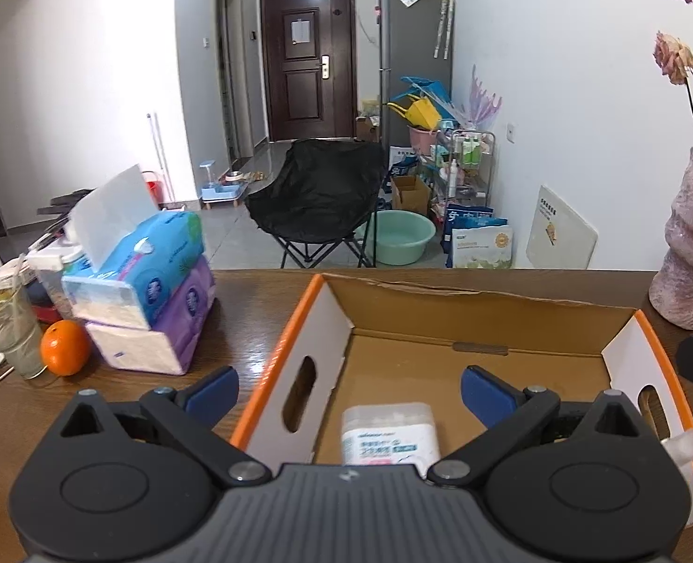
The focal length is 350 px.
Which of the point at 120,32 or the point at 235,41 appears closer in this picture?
the point at 120,32

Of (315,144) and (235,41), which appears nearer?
(315,144)

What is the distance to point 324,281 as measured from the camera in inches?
12.73

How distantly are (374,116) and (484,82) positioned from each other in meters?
2.142

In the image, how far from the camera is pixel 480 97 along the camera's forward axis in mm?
1780

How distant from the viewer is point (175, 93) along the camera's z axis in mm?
2021

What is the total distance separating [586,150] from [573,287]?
805 millimetres

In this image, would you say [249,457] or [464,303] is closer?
[249,457]

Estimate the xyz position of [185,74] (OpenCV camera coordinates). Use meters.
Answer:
(-1.194, -1.525, 2.057)

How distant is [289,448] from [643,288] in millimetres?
544

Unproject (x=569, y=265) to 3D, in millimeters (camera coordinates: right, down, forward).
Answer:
(773, -56, 1039)

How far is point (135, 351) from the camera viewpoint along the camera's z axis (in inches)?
11.50

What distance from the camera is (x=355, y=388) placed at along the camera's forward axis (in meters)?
0.300

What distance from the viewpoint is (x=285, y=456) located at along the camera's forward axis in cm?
21.5

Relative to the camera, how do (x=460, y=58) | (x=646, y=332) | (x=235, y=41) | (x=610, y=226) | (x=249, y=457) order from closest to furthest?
1. (x=249, y=457)
2. (x=646, y=332)
3. (x=610, y=226)
4. (x=460, y=58)
5. (x=235, y=41)

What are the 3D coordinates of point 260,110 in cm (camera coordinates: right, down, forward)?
(-108.8, -214.8, 393.6)

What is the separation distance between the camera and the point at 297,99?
4038mm

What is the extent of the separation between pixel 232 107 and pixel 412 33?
6.435 feet

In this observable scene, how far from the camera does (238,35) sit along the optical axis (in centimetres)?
297.0

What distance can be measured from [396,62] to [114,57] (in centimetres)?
218.8

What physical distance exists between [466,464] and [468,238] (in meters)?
1.565

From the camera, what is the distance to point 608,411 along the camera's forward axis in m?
0.074

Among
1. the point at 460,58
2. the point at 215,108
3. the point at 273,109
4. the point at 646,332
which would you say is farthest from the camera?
the point at 273,109
